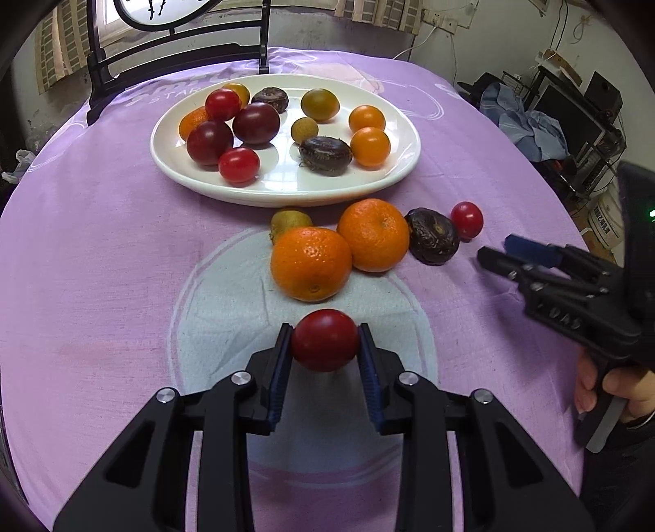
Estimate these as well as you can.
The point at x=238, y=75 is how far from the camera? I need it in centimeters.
32 cm.
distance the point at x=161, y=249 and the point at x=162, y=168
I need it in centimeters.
6 cm.
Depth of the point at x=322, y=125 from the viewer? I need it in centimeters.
24 cm.
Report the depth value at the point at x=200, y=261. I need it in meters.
0.15 m.
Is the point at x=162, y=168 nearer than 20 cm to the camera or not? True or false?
True.
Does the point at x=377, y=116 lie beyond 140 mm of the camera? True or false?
True.
